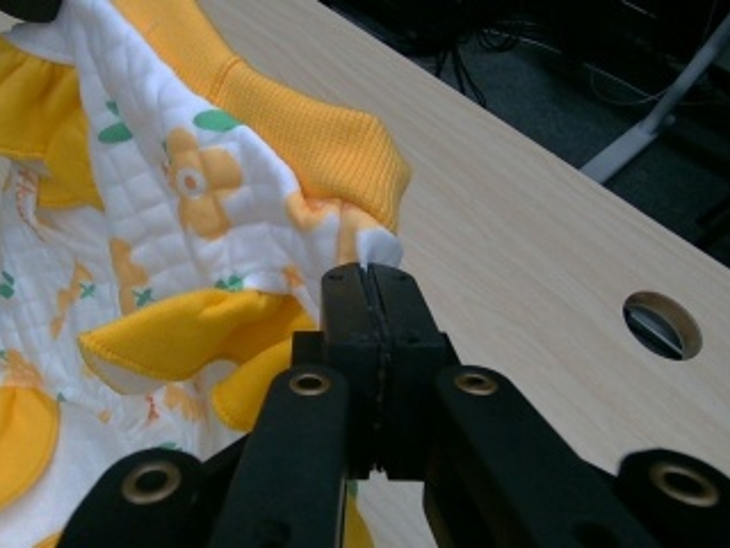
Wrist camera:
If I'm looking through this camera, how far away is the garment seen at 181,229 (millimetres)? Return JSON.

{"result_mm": 125}

